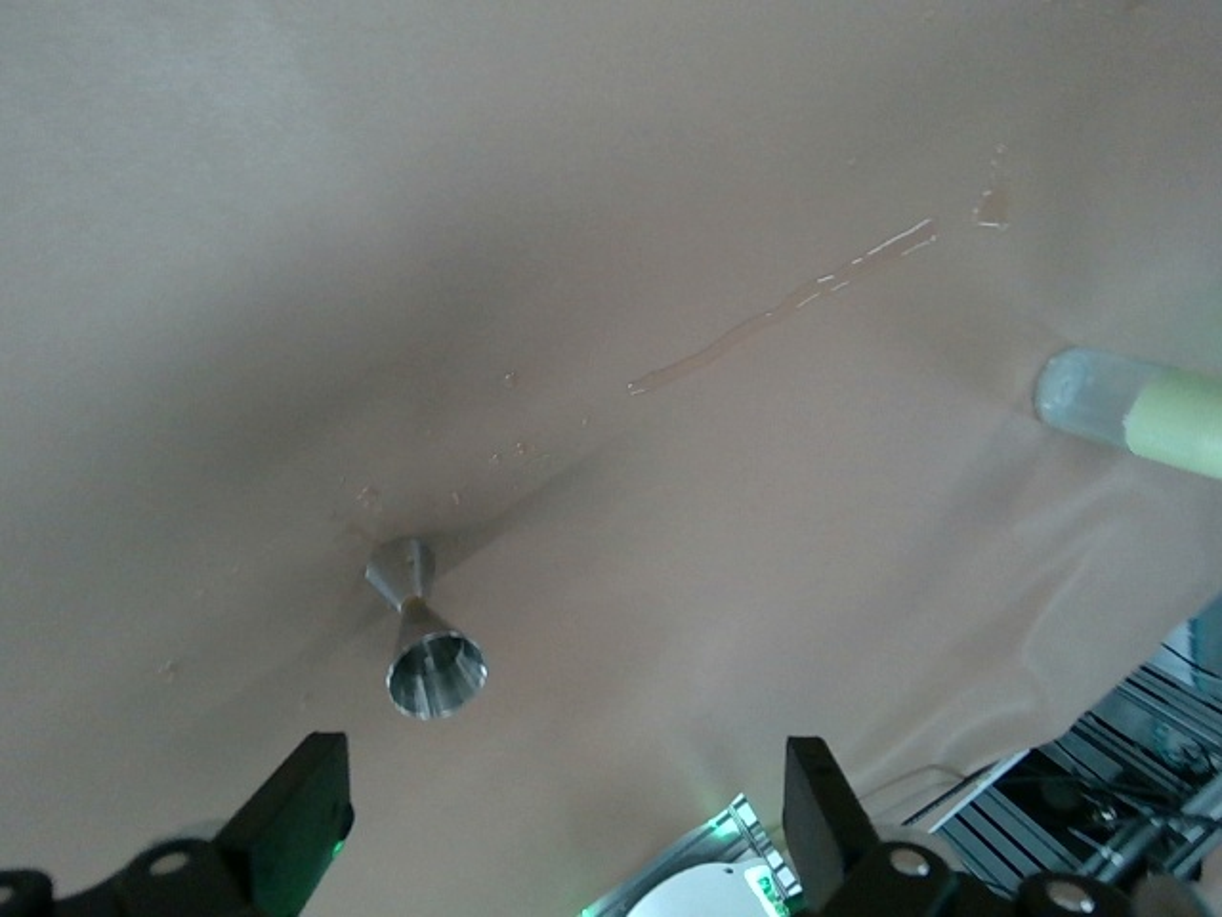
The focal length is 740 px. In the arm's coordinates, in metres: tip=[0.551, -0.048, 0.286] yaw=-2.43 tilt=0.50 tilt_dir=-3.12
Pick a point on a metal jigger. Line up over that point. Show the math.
Metal jigger: pixel (440, 669)
Going straight down, the gripper lands at: (390, 390)
Error right in the picture ≈ -0.004 m
Error up in the picture ≈ -0.122 m
Picture right, in the arm's axes = (cos(yaw), sin(yaw)) = (cos(-2.43), sin(-2.43)) = (-0.757, -0.653)
Picture up, in the arm's axes = (-sin(yaw), cos(yaw)) = (0.653, -0.757)
Move = error right × picture right + error up × picture up = -0.004 × (-0.757, -0.653) + (-0.122) × (0.653, -0.757) = (-0.077, 0.095) m
Target = tip + move = (0.551, -0.048) + (-0.077, 0.095) = (0.474, 0.047) m
Length of the move = √((-0.077)² + 0.095²) = 0.122 m
Lined up already (within 0.02 m)? 0.122 ≥ 0.02, so no
